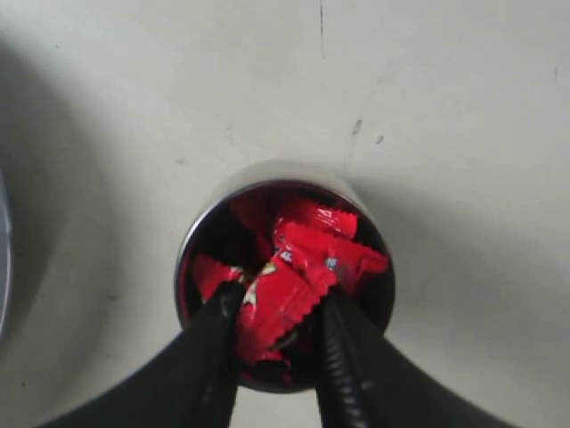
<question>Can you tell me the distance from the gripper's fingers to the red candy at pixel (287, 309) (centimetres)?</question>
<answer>1.8 cm</answer>
